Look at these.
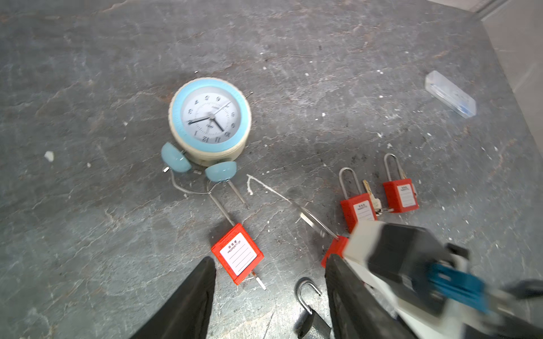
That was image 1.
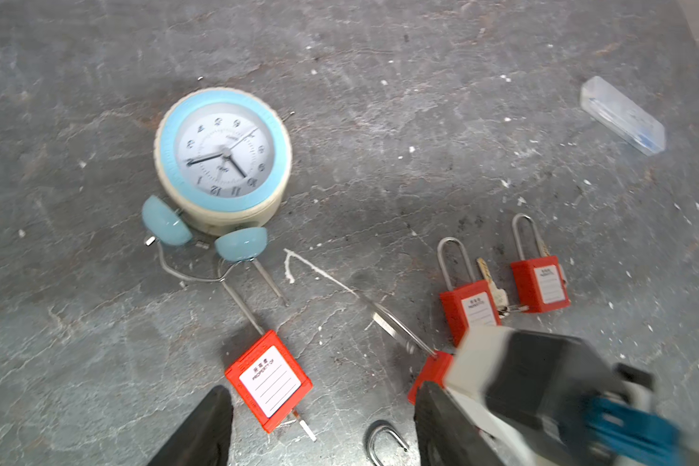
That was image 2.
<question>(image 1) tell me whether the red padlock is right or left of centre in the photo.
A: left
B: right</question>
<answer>B: right</answer>
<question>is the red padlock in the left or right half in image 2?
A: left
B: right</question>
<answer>B: right</answer>
